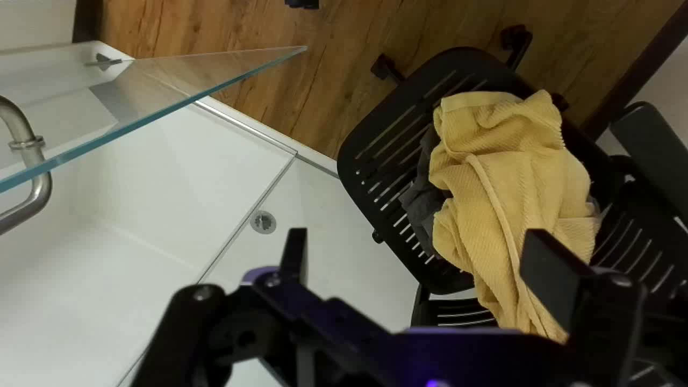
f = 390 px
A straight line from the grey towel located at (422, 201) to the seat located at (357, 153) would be 176 mm long.
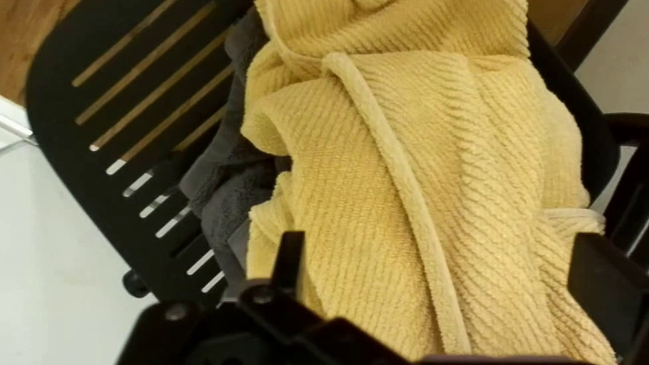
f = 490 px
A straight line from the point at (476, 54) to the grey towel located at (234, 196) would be 241 mm long.
